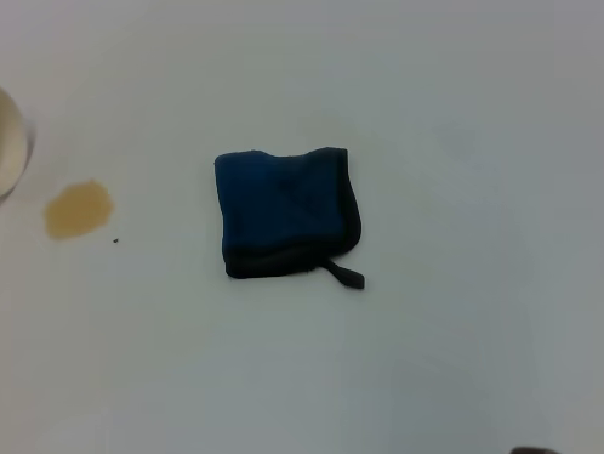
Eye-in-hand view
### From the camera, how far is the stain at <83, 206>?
60.8 cm.

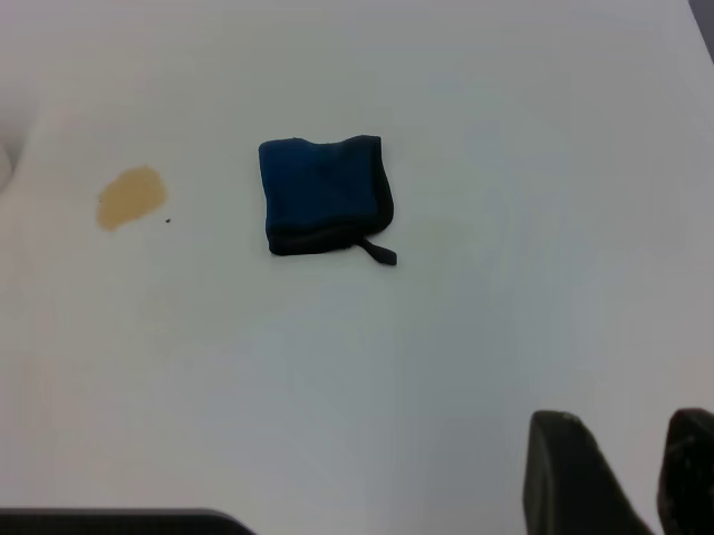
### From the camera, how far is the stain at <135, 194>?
60.6 cm.

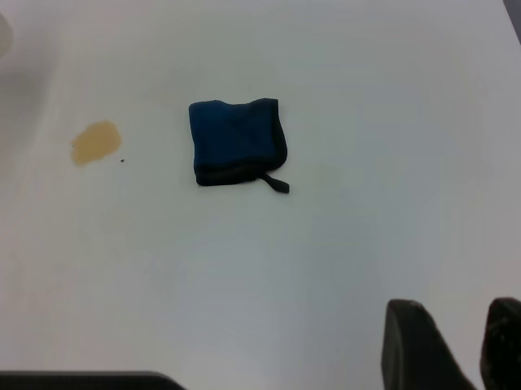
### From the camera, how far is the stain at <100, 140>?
60.7 cm.

